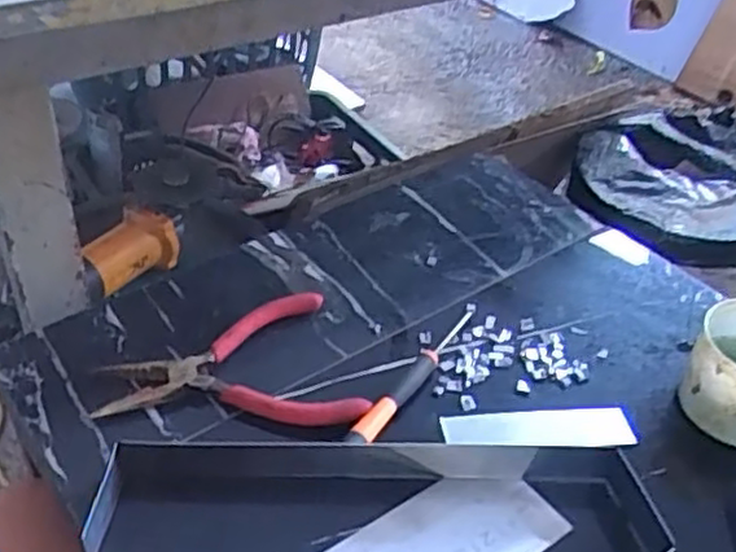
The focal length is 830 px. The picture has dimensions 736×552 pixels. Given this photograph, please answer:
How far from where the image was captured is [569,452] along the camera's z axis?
42.8 centimetres

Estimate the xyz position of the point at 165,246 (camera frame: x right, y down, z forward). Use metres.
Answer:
(-0.225, -0.032, 0.911)

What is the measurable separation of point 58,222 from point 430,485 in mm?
326

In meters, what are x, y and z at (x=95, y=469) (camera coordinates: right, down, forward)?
(-0.141, 0.101, 0.421)

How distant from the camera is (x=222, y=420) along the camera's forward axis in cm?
45.5

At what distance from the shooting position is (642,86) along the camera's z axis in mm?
2241

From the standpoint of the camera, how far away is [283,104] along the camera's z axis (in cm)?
156.5

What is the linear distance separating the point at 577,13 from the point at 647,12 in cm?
20.5

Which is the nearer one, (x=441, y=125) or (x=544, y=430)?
(x=544, y=430)

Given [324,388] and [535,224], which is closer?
[324,388]

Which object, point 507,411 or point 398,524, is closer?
point 398,524

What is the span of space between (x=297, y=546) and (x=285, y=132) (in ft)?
4.093

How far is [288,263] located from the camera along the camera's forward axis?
565 millimetres

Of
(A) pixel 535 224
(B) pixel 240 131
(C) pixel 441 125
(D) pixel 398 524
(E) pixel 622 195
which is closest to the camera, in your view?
(D) pixel 398 524

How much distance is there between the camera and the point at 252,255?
567 mm

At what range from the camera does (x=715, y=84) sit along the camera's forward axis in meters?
2.162

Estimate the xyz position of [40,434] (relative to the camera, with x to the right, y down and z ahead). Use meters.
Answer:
(-0.176, 0.086, 0.436)

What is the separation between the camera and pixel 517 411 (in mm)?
472

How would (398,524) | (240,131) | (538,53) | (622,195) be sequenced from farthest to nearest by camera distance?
(538,53) → (240,131) → (622,195) → (398,524)

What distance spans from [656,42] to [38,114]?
2197mm

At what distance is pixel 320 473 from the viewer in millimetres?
429

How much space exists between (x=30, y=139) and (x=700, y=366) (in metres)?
0.430

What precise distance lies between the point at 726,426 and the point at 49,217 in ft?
1.461
